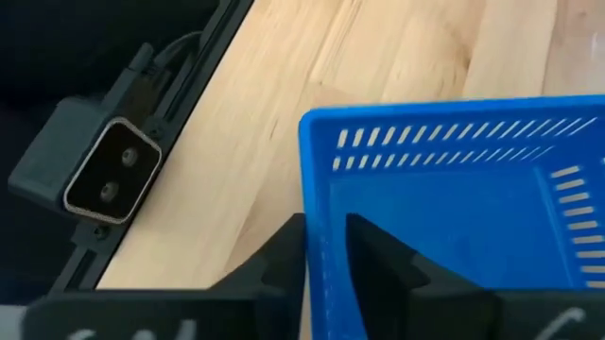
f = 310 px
### Which direction, left or right, aligns the end effector with the blue basket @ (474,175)?
right

### how far in front of the tool tip is the blue basket, along the approach
No need to be exact. Don't use digits.
fifty-nine millimetres

